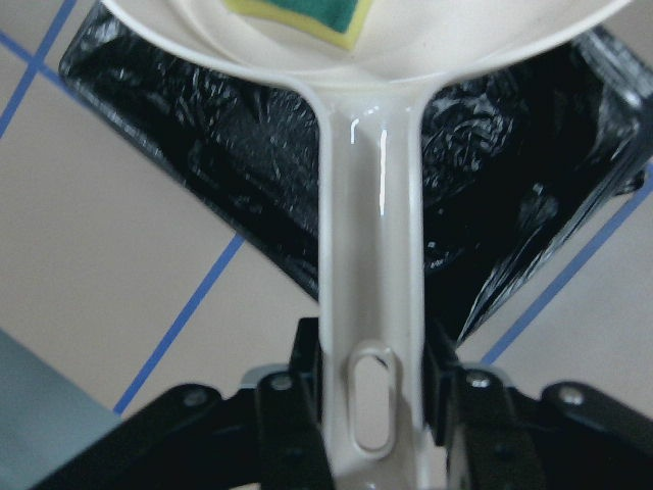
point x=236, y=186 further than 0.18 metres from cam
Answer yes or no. Yes
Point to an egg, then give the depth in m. No egg visible
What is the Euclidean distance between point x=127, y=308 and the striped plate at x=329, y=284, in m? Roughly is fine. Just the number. No striped plate in view
